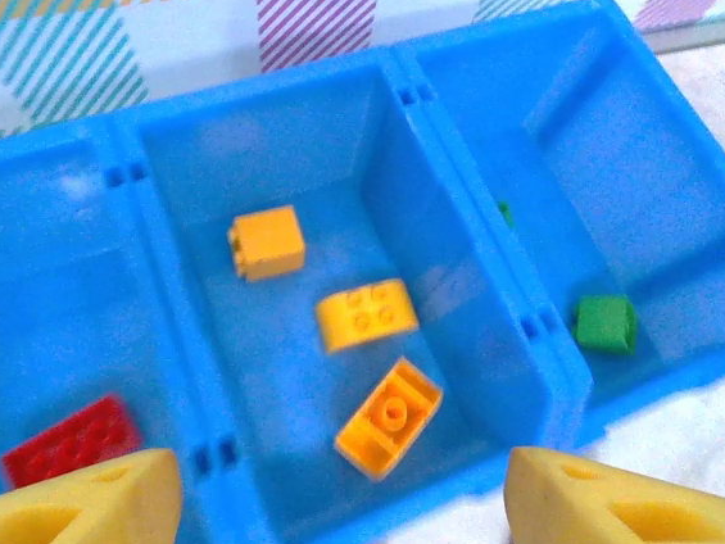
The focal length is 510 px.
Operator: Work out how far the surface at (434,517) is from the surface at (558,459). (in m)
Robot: 0.246 m
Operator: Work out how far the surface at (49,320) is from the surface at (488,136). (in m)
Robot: 0.338 m
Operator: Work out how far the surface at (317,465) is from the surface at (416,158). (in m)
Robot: 0.186 m
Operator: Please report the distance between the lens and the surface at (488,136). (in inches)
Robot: 15.8 in
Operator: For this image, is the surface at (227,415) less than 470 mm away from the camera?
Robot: yes
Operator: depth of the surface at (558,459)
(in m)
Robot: 0.083 m
